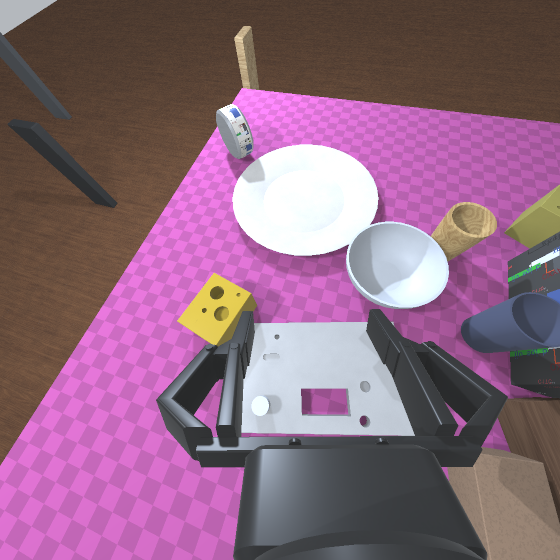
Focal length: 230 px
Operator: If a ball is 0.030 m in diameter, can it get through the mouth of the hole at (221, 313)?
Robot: no
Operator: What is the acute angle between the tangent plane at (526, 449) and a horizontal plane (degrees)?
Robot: ~90 deg
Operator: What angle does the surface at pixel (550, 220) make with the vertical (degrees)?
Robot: ~0 deg
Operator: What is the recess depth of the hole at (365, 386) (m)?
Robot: ~0.006 m
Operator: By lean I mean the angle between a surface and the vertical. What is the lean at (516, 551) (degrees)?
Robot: ~90 deg
